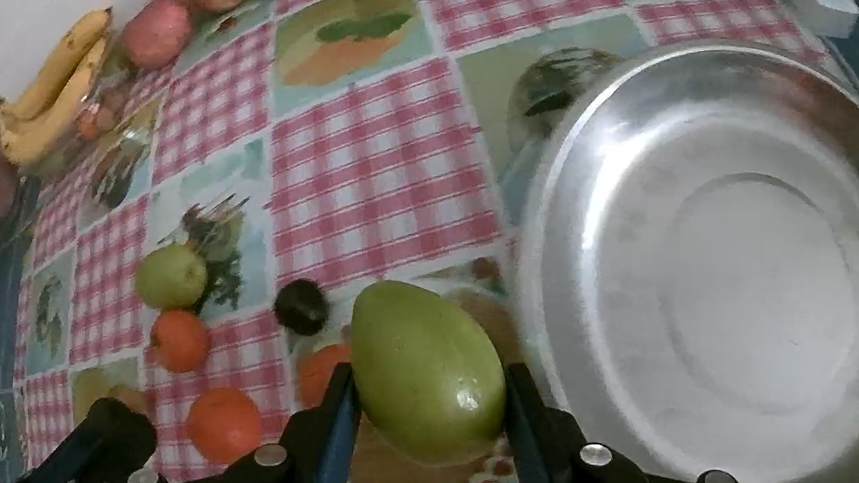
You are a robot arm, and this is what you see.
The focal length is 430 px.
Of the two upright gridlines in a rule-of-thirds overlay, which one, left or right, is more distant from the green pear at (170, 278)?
Right.
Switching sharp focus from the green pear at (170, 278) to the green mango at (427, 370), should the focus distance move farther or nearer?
Nearer.
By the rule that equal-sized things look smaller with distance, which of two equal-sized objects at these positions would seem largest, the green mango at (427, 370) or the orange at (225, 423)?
The green mango.
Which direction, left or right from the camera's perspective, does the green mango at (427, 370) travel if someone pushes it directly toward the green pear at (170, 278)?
Left.
